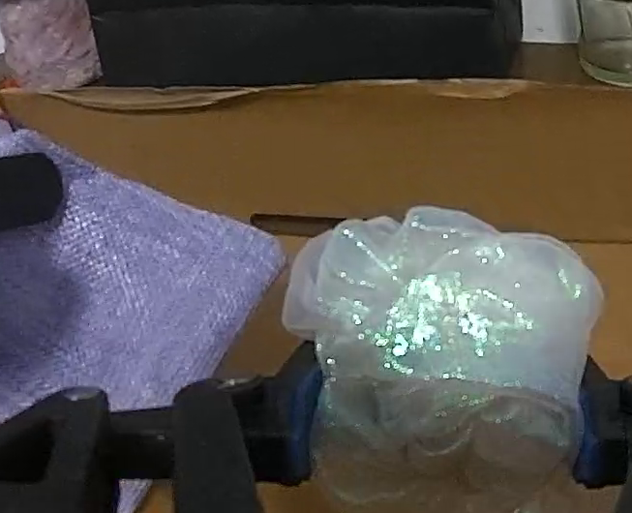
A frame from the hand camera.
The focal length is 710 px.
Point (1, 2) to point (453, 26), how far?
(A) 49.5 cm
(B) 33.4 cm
B
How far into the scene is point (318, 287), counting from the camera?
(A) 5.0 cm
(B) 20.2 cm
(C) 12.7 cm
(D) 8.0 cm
C
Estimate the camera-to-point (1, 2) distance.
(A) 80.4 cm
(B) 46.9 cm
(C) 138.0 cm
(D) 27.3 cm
B
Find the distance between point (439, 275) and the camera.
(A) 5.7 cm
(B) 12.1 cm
B
